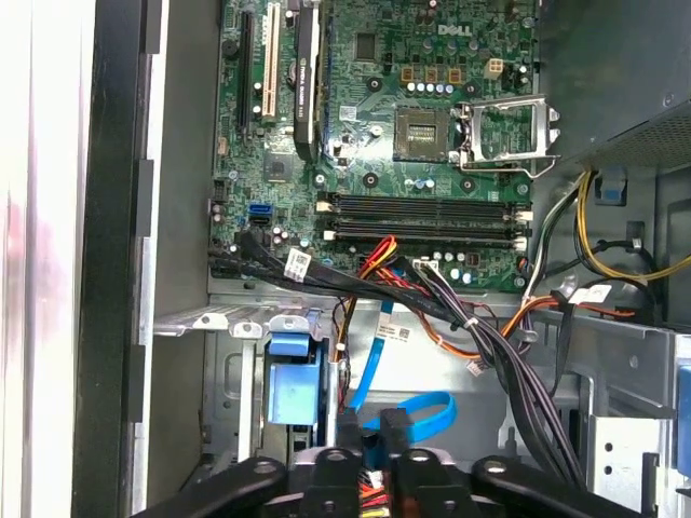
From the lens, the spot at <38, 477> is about 34.3 centimeters away.
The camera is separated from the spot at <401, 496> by 10.5 centimeters.
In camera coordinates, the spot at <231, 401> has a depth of 34.0 centimeters.
